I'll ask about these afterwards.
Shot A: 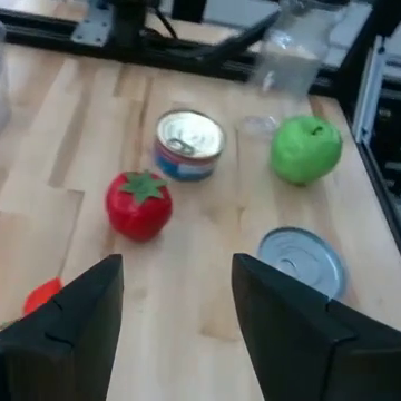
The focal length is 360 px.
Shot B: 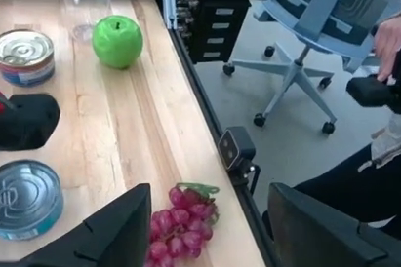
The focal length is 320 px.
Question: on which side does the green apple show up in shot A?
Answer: right

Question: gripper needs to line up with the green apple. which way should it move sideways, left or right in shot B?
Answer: left

